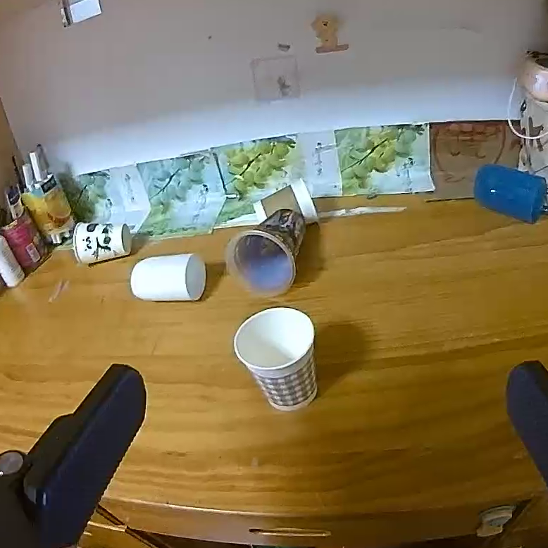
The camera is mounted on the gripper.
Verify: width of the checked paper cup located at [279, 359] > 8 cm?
no
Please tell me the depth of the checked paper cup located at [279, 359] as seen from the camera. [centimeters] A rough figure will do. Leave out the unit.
38
